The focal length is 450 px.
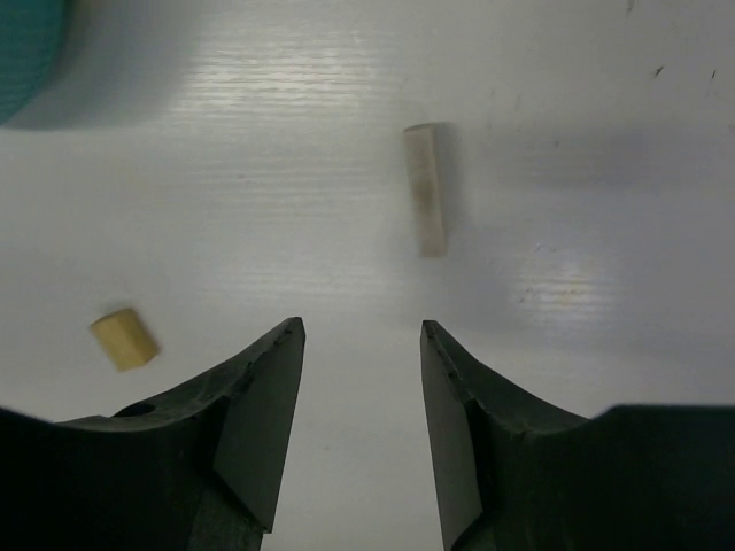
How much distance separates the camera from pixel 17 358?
0.284 meters

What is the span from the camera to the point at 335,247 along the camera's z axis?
220mm

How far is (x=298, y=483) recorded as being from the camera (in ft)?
0.965

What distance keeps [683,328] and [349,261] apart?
162 mm

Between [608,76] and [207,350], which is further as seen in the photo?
[207,350]

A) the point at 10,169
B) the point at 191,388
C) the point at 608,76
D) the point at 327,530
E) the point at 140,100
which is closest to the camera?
the point at 191,388

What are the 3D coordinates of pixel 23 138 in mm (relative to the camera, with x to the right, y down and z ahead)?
(-175, -66, 220)

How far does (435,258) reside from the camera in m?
0.215

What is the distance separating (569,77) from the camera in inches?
6.91

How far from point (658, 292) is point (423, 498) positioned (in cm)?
18.5

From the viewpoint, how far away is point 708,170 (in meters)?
0.182

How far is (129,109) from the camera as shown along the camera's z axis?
207 millimetres

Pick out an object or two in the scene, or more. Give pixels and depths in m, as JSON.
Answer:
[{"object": "tan block", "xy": [124, 336], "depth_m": 0.250}, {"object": "pale beige stick", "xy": [426, 188], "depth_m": 0.186}]

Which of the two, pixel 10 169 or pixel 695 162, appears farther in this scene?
pixel 10 169

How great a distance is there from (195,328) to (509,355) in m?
0.172

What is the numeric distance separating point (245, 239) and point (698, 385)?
0.238 metres

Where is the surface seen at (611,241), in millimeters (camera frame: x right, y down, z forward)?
(104, -14, 199)

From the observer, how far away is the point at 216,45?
190 mm
